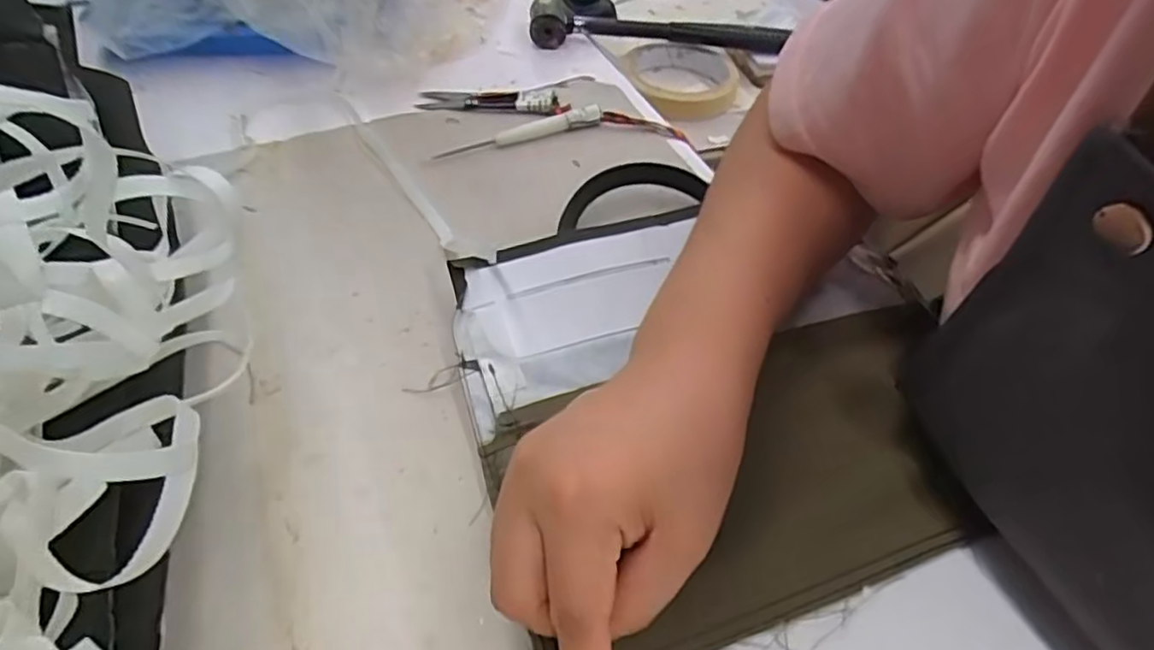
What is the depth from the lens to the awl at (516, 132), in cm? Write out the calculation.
Opposite edges: (432, 157), (602, 116)
True span across the line of sight: about 12.0 cm
Span in the image = sqrt((602 - 432)^2 + (157 - 116)^2) = 175 px
Focal length: about 660 px
Distance from the camera = focal length * true span / span in the image = 660 * 12.0 / 175 = 45.3 cm
